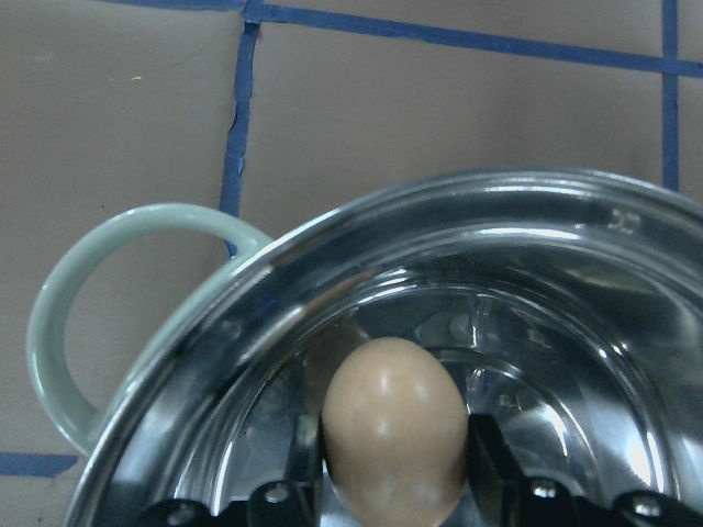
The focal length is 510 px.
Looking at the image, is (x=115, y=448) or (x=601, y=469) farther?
(x=601, y=469)

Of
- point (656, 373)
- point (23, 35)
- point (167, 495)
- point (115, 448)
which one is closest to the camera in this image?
point (115, 448)

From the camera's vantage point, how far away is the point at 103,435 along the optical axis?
0.381ft

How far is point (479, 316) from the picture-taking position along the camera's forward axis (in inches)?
7.74

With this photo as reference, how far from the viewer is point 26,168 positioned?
9.74 inches

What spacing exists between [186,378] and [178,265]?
0.13 metres

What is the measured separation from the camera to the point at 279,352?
163mm

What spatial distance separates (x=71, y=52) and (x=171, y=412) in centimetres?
21.6

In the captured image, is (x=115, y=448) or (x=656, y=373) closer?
(x=115, y=448)

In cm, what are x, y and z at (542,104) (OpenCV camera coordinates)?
(10.3, -8.8, 28.2)

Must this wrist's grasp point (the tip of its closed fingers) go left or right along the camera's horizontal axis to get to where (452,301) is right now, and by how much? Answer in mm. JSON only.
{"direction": "right", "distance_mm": 24}

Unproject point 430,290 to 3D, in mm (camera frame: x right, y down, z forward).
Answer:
(27, 10, 187)

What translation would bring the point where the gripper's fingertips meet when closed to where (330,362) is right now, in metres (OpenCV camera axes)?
(-0.021, -0.022, 0.023)

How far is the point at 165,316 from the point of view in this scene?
24.6 cm

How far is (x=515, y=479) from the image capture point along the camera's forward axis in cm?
11.8

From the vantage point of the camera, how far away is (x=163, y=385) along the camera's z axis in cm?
12.4

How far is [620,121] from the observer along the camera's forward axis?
28.6 centimetres

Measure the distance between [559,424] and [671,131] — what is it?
19.0 centimetres

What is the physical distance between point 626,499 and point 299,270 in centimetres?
9.0

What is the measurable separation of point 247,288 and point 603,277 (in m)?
0.11

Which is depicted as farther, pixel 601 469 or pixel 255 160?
pixel 255 160

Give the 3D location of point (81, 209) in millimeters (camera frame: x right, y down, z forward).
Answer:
(-134, -26, 248)

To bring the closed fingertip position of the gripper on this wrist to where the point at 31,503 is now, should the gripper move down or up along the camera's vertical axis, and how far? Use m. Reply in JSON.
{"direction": "down", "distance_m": 0.051}

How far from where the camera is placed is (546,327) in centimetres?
19.8

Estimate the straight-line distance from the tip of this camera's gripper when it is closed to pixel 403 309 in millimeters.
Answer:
50

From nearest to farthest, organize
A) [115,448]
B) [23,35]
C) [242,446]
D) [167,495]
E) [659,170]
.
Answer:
[115,448], [167,495], [242,446], [23,35], [659,170]

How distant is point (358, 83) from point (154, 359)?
0.20 meters
